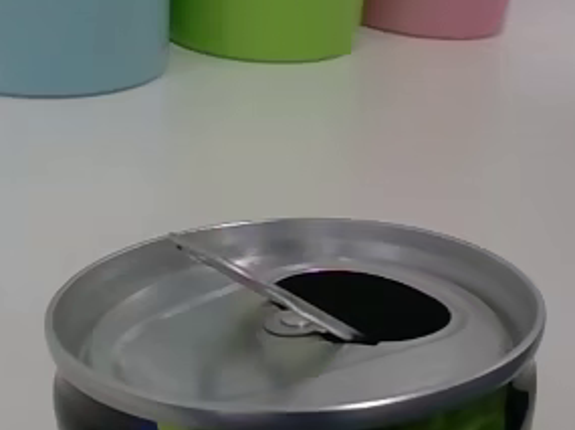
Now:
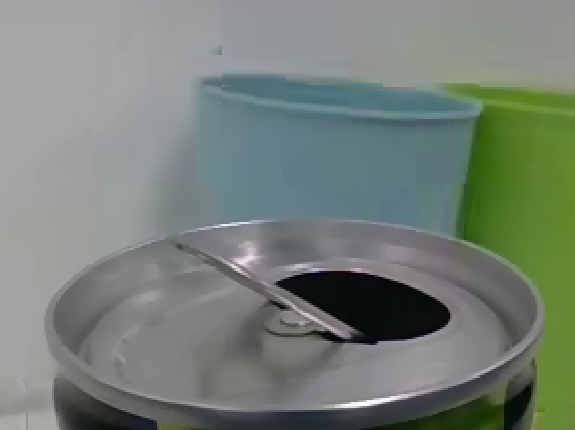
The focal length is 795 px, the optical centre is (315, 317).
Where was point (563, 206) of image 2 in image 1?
out of view
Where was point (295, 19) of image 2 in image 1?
out of view
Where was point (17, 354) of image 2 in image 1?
out of view
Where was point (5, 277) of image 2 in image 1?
out of view
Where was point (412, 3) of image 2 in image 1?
out of view
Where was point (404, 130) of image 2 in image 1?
out of view
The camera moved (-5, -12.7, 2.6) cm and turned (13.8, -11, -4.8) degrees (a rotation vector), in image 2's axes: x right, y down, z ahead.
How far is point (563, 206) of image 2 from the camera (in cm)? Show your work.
Match in image 1: out of view, so can't triangulate
Depth ≈ 48.7 cm
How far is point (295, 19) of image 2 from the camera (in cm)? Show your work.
Match in image 1: out of view, so can't triangulate
Depth ≈ 51.5 cm
